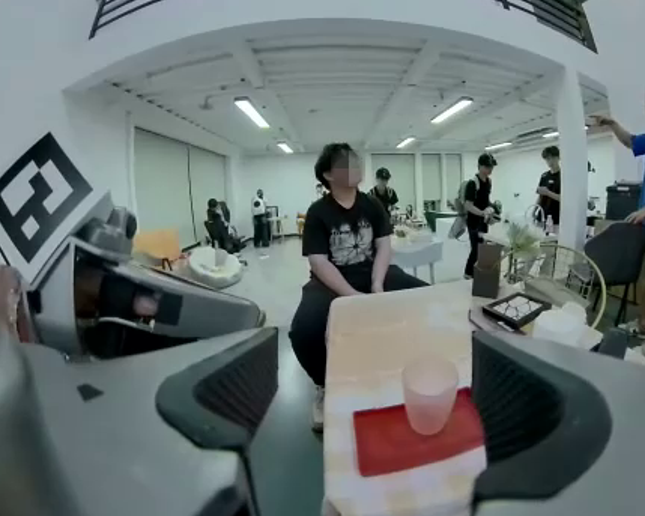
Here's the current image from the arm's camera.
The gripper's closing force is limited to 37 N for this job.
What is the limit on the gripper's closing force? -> The gripper's closing force is limited to 37 N.
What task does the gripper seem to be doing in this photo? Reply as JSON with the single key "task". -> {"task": "reaching for an item on the table"}
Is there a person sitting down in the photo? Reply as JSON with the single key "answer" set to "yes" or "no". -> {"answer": "yes"}
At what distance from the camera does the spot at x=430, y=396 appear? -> 0.25 metres.
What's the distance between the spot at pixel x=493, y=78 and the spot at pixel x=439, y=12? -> I'd say 1.78 metres.
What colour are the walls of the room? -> White
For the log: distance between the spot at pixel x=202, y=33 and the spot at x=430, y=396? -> Estimated: 2.37 metres.
